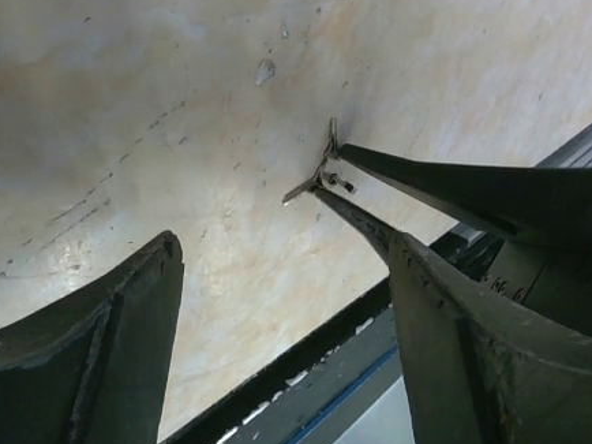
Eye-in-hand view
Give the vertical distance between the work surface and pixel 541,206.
Measured up from the work surface, pixel 541,206 is at 8.7 centimetres.
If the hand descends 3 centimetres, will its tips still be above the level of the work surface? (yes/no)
Yes
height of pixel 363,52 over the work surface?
Pixel 363,52 is 0.0 centimetres above the work surface.
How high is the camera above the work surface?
The camera is 11.8 centimetres above the work surface.
